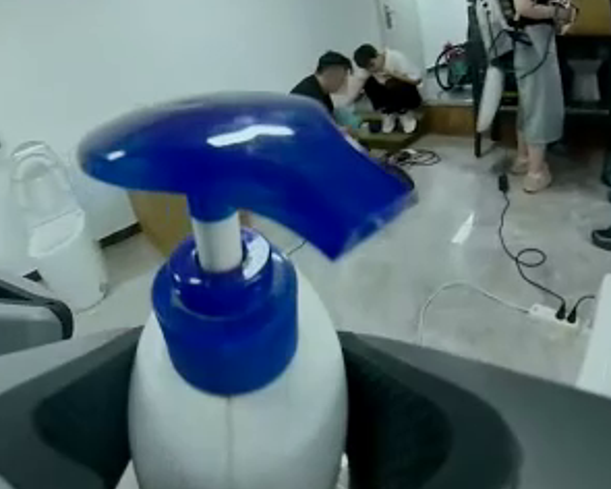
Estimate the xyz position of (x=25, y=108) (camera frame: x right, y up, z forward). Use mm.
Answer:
(-1879, 854, 1476)

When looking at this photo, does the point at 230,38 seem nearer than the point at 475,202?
No

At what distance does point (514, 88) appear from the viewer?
87.19 inches

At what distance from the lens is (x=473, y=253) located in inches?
56.88

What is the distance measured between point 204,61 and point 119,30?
751mm

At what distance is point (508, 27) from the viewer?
1.315m

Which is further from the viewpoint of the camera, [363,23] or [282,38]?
[363,23]

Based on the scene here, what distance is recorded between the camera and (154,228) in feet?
5.893

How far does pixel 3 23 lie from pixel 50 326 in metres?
2.559

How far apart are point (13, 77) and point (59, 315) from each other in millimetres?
2432

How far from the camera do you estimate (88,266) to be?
1.541 metres

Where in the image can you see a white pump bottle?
(235,438)

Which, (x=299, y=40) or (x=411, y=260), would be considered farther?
(x=299, y=40)

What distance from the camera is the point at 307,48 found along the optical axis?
2.909 m

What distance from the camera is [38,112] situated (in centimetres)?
154.5

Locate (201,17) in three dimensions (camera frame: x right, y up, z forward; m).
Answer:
(-0.822, 1.885, 2.093)

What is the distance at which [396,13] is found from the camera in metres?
3.741

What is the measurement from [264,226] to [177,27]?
1.767m
